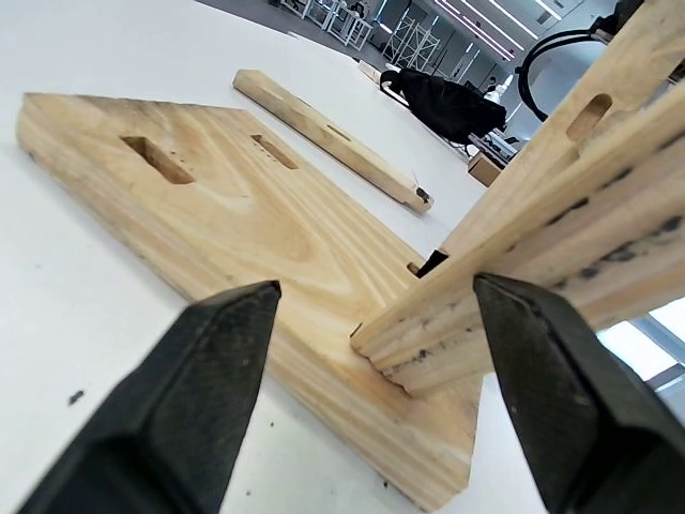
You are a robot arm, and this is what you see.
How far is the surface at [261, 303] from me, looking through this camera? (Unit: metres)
0.086 m
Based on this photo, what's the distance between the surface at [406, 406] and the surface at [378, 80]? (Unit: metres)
1.018 m
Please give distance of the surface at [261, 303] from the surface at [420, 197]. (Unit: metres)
0.317 m
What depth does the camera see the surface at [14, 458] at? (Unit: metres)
0.084 m
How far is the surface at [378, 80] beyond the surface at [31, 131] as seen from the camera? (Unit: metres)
0.799 m
